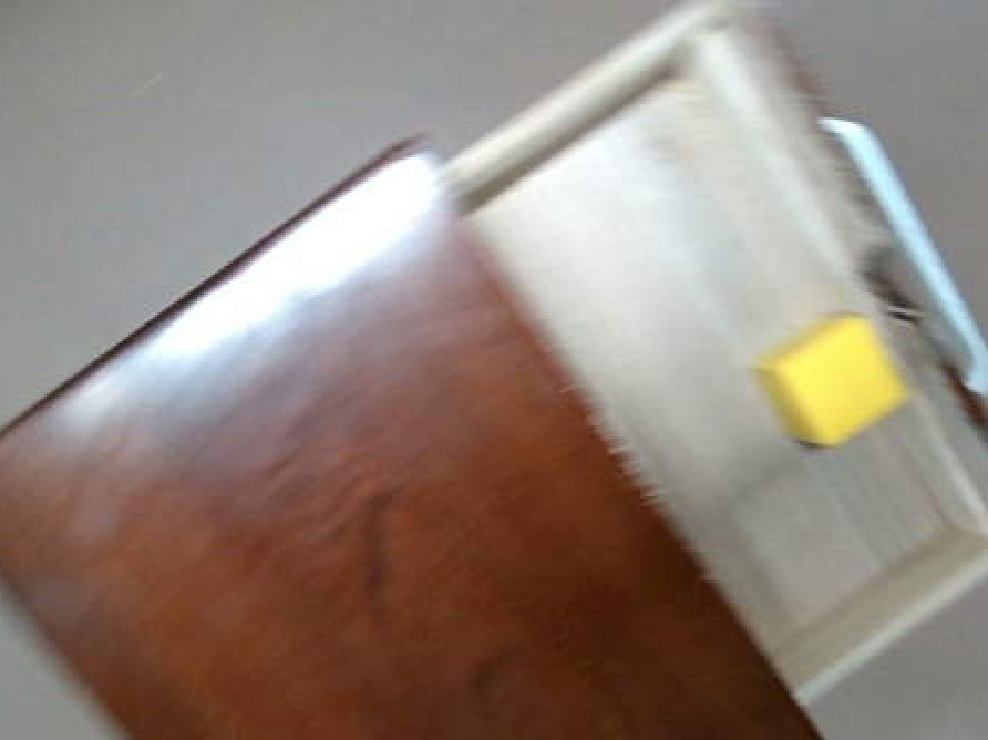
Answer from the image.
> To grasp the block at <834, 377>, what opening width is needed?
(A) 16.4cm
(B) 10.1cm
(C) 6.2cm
(C)
